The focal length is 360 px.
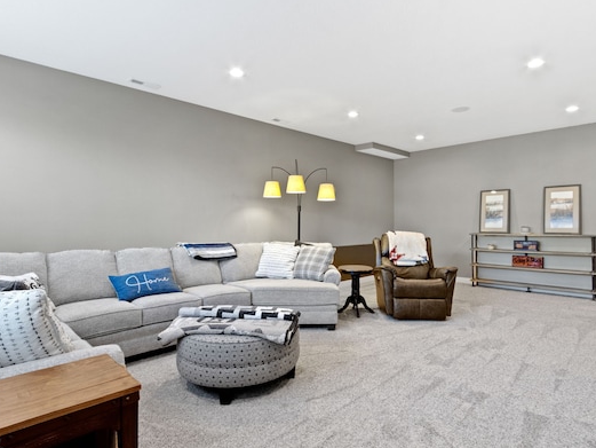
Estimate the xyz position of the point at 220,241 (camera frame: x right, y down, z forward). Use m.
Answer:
(-1.00, 0.22, 4.79)

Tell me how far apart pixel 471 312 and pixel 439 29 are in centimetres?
331

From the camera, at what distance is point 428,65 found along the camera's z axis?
3270mm

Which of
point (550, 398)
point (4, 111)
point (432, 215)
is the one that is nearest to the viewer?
point (550, 398)

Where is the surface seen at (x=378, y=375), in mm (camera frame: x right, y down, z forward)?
(589, 1103, 2641)

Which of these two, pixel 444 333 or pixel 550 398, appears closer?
pixel 550 398

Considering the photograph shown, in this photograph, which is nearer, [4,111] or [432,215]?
[4,111]

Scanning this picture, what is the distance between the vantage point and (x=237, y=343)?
232 cm

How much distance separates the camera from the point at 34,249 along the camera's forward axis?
349 cm

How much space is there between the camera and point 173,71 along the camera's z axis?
3543 millimetres

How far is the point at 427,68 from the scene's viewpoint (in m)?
3.32

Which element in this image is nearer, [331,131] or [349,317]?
[349,317]

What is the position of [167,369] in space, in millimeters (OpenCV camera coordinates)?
(-993, 1112, 2853)

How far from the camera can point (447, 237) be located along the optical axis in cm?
671

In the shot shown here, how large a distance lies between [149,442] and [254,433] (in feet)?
1.74

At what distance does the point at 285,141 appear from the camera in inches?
216

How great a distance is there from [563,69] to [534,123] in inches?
83.1

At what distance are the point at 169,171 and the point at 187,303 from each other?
1753 millimetres

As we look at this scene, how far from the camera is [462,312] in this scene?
14.6 ft

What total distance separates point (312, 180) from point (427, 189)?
2.55m

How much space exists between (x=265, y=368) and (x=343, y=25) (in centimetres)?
245

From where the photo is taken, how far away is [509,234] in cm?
581

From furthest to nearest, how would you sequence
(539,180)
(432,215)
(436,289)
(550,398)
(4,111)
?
1. (432,215)
2. (539,180)
3. (436,289)
4. (4,111)
5. (550,398)
